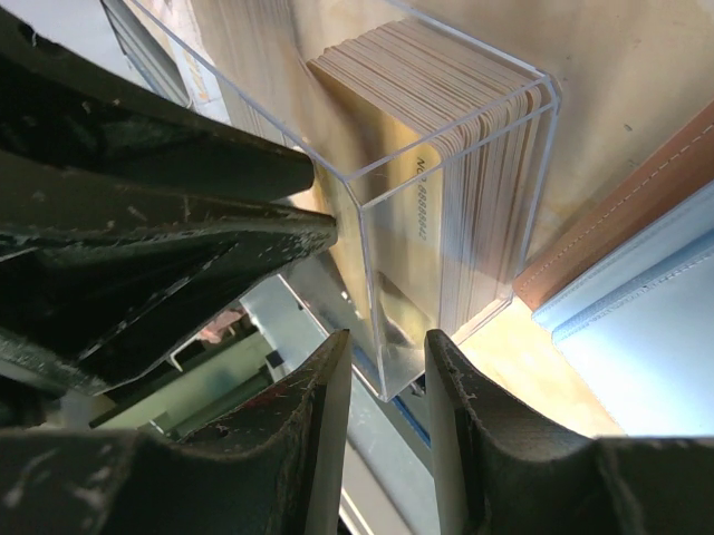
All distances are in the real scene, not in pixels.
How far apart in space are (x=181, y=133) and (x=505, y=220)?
0.297ft

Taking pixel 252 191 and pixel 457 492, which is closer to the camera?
pixel 457 492

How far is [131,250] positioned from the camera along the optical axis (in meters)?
0.116

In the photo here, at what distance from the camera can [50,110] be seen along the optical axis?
0.115 m

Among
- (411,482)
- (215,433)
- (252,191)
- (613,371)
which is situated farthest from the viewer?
(411,482)

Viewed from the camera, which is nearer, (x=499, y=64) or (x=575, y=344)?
(x=499, y=64)

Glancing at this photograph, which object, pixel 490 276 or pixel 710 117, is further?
pixel 490 276

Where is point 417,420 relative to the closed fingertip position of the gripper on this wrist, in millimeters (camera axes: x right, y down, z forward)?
(38, 97, 220)

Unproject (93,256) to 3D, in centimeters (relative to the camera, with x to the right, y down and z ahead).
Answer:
(-5.9, -0.2, 11.3)

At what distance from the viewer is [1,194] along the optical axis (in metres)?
0.084

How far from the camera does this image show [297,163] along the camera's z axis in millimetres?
157

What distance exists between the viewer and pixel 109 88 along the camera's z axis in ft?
0.396

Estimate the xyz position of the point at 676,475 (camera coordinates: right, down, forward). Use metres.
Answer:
(0.021, 0.014, 0.029)

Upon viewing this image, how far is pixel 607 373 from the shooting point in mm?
136

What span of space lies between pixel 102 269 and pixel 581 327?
12.7 cm

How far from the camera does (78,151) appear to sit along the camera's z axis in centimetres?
12.6

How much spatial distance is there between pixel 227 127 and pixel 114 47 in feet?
2.004

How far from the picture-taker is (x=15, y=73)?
0.106 m

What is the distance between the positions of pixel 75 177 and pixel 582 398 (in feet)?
0.558

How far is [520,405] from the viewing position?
87 millimetres

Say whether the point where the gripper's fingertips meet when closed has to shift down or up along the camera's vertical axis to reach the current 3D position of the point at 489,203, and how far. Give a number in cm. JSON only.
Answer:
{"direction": "up", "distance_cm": 3.8}

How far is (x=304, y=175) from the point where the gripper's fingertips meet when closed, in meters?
0.061

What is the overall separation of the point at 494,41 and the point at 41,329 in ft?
0.425

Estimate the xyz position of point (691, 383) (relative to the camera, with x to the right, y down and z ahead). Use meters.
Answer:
(0.083, 0.029, 0.112)

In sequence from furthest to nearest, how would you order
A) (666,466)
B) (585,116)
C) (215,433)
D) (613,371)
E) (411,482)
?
(411,482), (613,371), (585,116), (215,433), (666,466)

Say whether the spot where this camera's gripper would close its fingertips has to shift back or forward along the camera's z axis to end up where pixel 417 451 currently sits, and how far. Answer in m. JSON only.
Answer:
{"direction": "forward", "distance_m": 0.254}

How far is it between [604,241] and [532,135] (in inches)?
1.30
